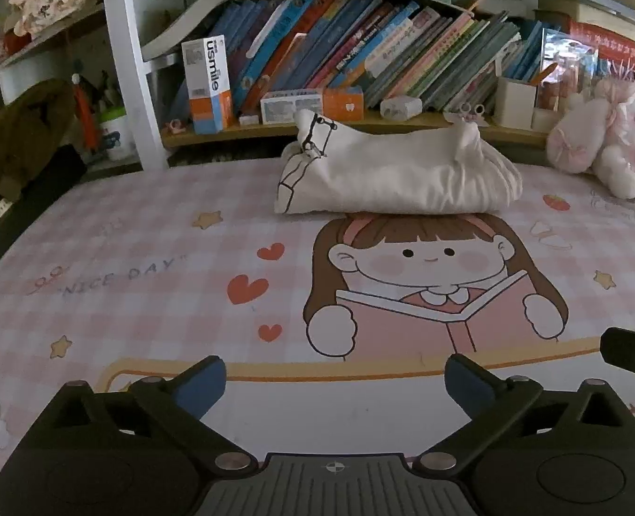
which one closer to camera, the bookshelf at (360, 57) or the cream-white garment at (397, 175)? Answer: The cream-white garment.
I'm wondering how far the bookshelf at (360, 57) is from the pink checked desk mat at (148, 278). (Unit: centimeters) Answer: ~40.9 centimetres.
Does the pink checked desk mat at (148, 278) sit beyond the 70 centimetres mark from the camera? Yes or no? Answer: No.
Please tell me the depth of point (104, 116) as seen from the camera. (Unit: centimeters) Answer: ~50.7 centimetres.
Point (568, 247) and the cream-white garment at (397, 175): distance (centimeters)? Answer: ~18.7 centimetres.
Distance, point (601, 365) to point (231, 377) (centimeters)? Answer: ~25.6 centimetres.
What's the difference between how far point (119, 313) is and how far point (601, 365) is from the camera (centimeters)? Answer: ~8.3 centimetres.
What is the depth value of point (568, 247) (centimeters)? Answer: ~28.3 centimetres.
